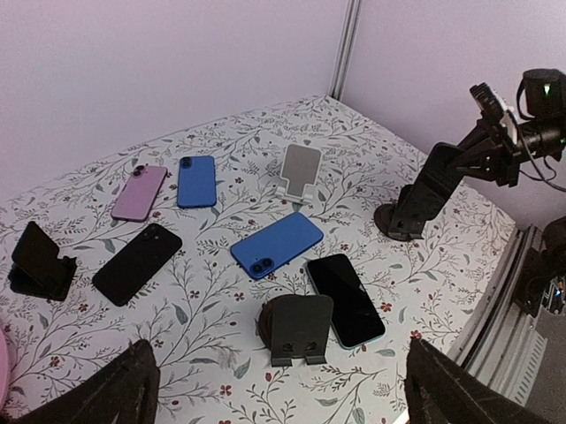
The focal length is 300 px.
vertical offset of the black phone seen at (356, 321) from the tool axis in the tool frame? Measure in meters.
Go 0.220m down.
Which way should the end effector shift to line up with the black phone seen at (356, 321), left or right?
Confirmed: right.
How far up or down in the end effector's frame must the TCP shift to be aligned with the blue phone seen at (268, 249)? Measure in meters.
You'd move 0.169m down.
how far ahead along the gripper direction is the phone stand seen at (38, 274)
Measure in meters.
About 0.177m.
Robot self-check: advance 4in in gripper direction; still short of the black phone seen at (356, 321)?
Yes.
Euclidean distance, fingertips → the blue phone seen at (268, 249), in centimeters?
I estimate 36.8cm.
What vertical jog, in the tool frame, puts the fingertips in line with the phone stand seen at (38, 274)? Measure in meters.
Move 0.127m down.
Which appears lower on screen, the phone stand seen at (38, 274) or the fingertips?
In the 2D image, the fingertips appear lower than the phone stand seen at (38, 274).
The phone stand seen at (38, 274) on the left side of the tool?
Yes.
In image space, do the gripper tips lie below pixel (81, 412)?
No.
